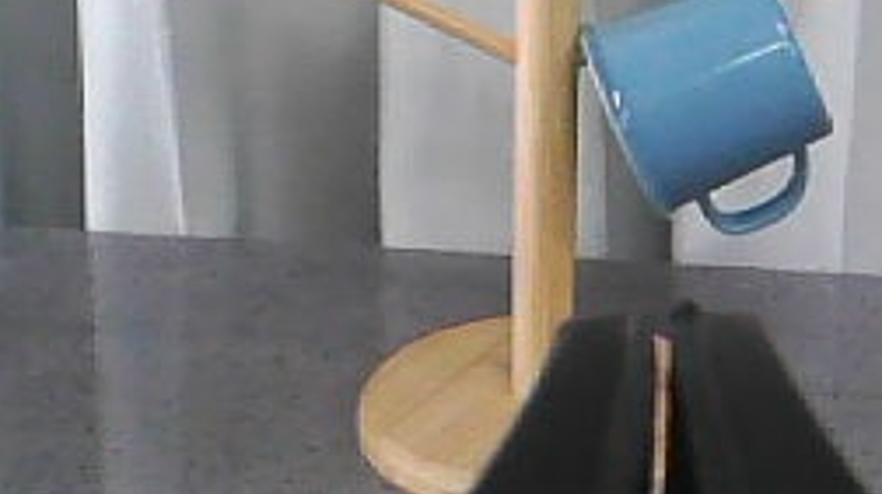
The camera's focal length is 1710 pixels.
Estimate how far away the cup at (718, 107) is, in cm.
56.7
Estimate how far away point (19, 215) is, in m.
0.816
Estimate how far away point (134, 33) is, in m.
0.748
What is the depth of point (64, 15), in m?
0.801
